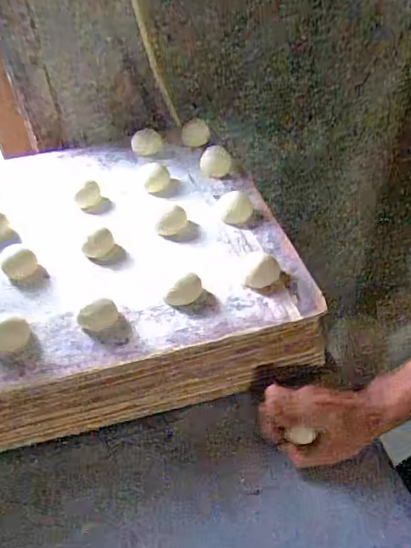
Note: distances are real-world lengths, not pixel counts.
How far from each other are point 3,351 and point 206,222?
0.279 m

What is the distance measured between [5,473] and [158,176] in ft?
1.344

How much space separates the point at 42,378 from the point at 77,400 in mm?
45

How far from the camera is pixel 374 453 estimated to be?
1.434ft

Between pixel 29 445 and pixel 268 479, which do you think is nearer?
pixel 268 479

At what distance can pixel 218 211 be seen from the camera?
61.0 cm

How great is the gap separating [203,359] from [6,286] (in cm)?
24.1

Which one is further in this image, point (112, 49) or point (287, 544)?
point (112, 49)

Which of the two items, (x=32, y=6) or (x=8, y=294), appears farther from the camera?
(x=32, y=6)

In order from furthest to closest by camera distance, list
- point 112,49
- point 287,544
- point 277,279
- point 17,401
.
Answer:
point 112,49, point 277,279, point 17,401, point 287,544

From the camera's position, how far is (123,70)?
30.55 inches

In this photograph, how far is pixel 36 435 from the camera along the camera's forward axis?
0.483 meters

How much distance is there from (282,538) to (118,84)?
0.681 metres

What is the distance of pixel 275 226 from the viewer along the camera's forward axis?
0.594 metres

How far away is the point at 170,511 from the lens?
434 millimetres

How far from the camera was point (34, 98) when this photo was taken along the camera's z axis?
757 mm

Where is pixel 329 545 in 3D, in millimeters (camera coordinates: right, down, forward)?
(116, 257, 399)

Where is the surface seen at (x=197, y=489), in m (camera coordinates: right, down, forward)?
(-0.009, 0.223, 0.446)

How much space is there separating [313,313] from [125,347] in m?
0.195

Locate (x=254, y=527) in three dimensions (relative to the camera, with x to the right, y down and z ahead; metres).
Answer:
(0.047, 0.248, 0.415)

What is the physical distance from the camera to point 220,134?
0.748 metres

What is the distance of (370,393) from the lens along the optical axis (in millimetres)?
454

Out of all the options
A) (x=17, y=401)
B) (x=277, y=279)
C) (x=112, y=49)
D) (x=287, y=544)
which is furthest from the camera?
(x=112, y=49)
